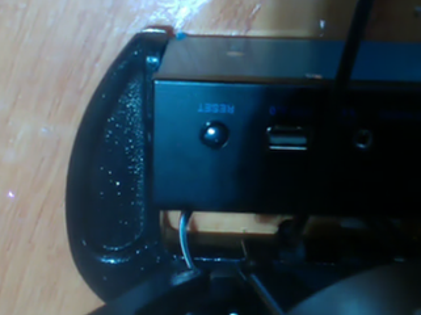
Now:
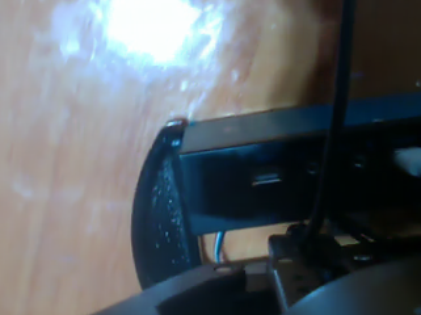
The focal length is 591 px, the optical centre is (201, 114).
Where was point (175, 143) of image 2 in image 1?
[151, 60]
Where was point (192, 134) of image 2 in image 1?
[178, 52]
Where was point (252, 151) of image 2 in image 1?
[272, 96]
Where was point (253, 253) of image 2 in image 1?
[230, 226]
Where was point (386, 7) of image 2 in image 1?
out of view
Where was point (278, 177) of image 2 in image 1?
[306, 145]
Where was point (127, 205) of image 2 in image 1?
[69, 133]
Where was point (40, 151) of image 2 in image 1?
out of view
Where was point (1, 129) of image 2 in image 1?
out of view
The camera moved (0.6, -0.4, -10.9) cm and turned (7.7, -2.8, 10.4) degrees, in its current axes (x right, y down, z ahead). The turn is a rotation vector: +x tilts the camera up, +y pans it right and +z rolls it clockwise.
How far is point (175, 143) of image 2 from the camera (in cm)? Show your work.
Same point in image 1: (151, 60)
Lens distortion: small
With the camera's turn undone = (151, 60) rotated by (-7.7, 2.8, -10.4) degrees = (178, 146)
Parallax in x = 178 − 175 = 3 px, too small to triangulate
Estimated depth ≈ 33.8 cm
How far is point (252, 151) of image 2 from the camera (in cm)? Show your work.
Same point in image 1: (272, 96)
Lens distortion: small
With the camera's turn undone = (272, 96) rotated by (-7.7, 2.8, -10.4) degrees = (304, 160)
Parallax in x = 304 − 252 = 52 px
Pixels from centre = 304 − 201 = 103 px
Depth = (focal length × move right − pixels from centre × move ahead) ÷ parallax = (591 × 0.6 − 103 × (-10.9)) ÷ 52 = (354.6 − (-1122.7)) ÷ 52 = 1477.3 ÷ 52 = 28.4 cm
